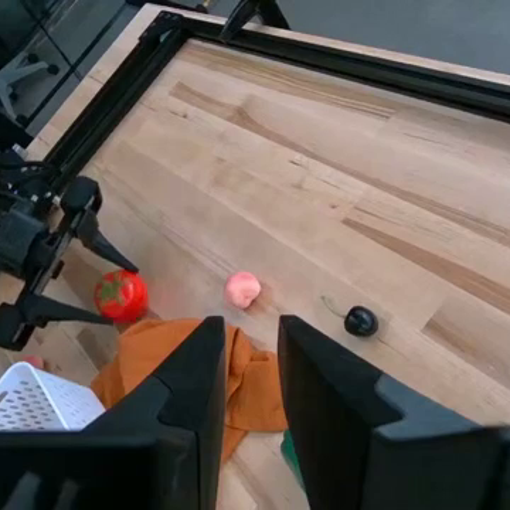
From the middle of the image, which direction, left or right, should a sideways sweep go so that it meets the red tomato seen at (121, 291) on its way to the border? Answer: left
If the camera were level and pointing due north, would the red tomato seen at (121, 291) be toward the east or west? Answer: west
